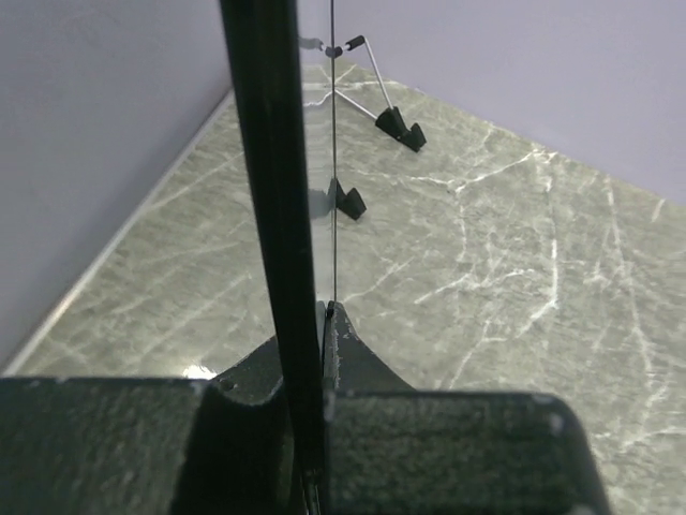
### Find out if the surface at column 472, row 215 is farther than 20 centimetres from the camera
Yes.

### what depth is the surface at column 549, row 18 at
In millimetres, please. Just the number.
499

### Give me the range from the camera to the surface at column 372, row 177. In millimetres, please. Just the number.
537

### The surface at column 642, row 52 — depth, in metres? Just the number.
0.492

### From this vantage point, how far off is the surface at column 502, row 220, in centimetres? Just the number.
54.7

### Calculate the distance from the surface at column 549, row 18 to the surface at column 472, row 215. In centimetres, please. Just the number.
25.0

